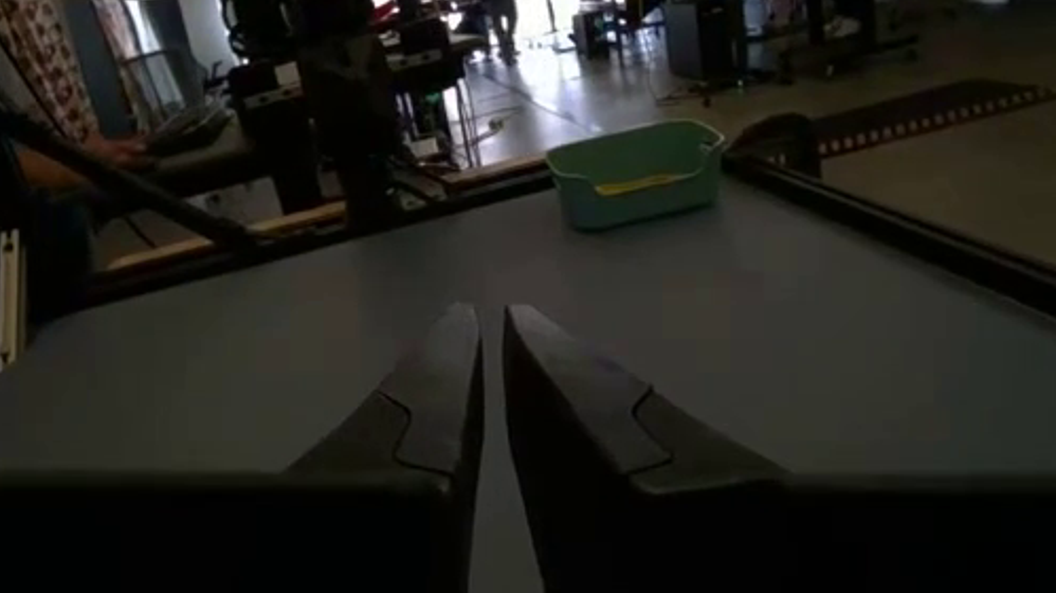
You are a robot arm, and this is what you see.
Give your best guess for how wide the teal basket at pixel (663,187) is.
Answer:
The breadth of the teal basket at pixel (663,187) is about 14.8 cm.
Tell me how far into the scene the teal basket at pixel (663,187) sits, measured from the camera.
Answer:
From where the picture was taken, the teal basket at pixel (663,187) is about 62.3 cm away.
